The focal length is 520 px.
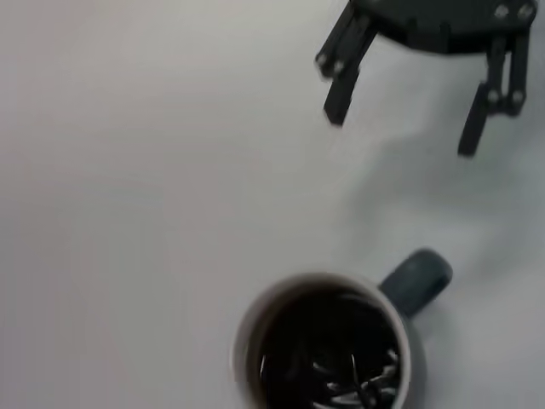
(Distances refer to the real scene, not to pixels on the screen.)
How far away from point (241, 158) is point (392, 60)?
126mm

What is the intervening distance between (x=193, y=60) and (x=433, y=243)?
232 mm

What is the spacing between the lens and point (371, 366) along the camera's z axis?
272mm

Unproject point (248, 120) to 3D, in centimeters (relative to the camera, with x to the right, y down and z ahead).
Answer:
(-1.4, -6.3, 37.9)

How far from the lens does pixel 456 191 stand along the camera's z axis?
0.319 metres

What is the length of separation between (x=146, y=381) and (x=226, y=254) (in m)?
0.094

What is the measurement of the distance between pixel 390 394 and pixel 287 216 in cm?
12.8

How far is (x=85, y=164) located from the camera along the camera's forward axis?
0.404 metres

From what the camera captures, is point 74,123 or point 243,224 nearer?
point 243,224

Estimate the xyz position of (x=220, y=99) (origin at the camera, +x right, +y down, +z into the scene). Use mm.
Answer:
(-35, -81, 393)

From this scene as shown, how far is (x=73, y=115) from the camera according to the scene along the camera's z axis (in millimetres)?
425

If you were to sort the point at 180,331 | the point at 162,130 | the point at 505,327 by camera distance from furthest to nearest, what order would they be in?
1. the point at 162,130
2. the point at 180,331
3. the point at 505,327

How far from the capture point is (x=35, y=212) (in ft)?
1.315

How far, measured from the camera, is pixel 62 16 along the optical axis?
0.469 m

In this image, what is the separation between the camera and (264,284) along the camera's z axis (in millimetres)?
333

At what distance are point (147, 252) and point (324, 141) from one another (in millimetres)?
145

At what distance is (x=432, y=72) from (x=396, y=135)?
5.1cm

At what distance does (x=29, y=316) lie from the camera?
37.0 cm

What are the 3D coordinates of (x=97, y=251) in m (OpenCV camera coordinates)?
(-0.121, 0.032, 0.374)

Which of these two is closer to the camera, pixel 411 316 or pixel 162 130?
pixel 411 316

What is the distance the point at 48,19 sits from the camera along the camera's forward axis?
18.62 inches

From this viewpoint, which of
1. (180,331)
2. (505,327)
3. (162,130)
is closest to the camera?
(505,327)

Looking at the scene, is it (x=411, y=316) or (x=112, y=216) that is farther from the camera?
(x=112, y=216)
